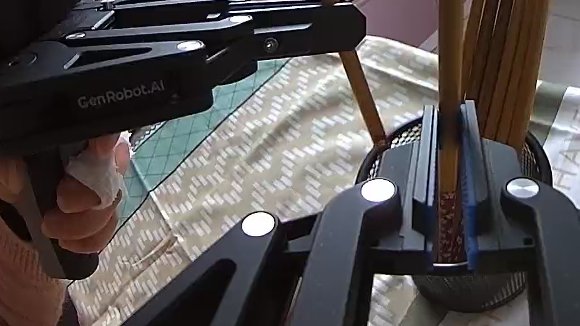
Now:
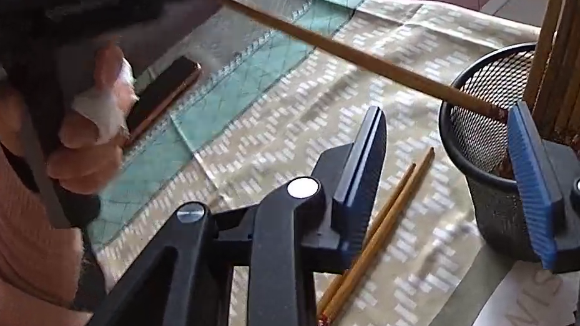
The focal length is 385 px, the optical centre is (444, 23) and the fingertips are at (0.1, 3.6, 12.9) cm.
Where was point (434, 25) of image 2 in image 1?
[375, 63]
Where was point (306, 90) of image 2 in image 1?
[251, 130]
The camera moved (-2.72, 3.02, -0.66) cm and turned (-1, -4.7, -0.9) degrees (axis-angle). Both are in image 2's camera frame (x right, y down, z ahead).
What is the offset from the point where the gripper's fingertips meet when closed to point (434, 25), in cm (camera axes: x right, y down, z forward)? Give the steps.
In image 1: (375, 63)
Lens distortion: small
Without the rotation = (375, 63) rotated by (1, 4.7, 0.9) degrees = (407, 55)
Parallax in y = 55 - 25 = 30 px
Pixels from centre = 55 - 23 = 32 px
Depth = (focal length × move down - pixels from centre × move ahead) / parallax = (385 × 3.02 - 32 × (-0.66)) / 30 = (1162.7 - (-21.12)) / 30 = 1183.82 / 30 = 39.5 cm
Right of the camera = (x - centre x) × depth / focal length = (434 - 444) × 39.5 / 385 = -1.0 cm
Down from the camera = (y - centre y) × depth / focal length = (25 - 23) × 39.5 / 385 = 0.2 cm
From the fingertips = (right, down, depth) - fingertips = (-1.0, 0.2, 39.5) - (0.1, 3.6, 12.9) = (-1.1, -3.4, 26.6) cm
If I closed now, would that point be between the fingertips? no
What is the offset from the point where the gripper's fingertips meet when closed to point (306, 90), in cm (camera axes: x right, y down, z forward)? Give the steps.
In image 1: (251, 130)
Lens distortion: too large to triangulate
Depth ≈ 35.2 cm
Right of the camera ≈ -13.4 cm
Down from the camera ≈ 6.5 cm
From the fingertips = (right, down, depth) - fingertips = (-13.4, 6.5, 35.2) - (0.1, 3.6, 12.9) = (-13.5, 2.9, 22.3) cm
If I closed now, would that point be between the fingertips? no
